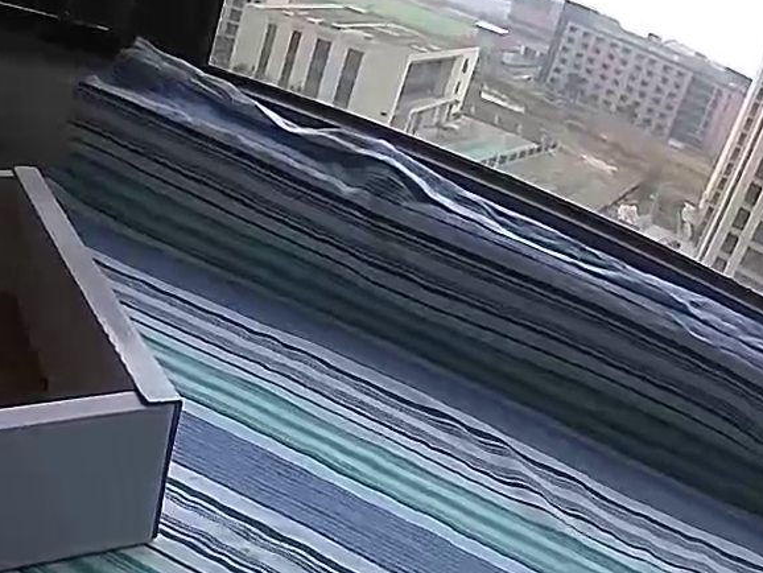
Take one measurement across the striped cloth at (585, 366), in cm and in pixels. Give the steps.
True span ≈ 15.4 cm
Opposite edges: (559, 422), (634, 265)
Span in the image = √((634 − 559)² + (422 − 265)²) = 174 px
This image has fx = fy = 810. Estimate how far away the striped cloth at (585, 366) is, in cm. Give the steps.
Distance from the camera = focal length × true span ÷ span in the image = 810 × 15.4 ÷ 174 = 71.7 cm
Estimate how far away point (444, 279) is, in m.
0.687
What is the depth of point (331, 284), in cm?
71.5
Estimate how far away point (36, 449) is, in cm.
35.7
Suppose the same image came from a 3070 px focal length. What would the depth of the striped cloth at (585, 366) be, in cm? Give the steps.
Distance from the camera = focal length × true span ÷ span in the image = 3070 × 15.4 ÷ 174 = 271.7 cm
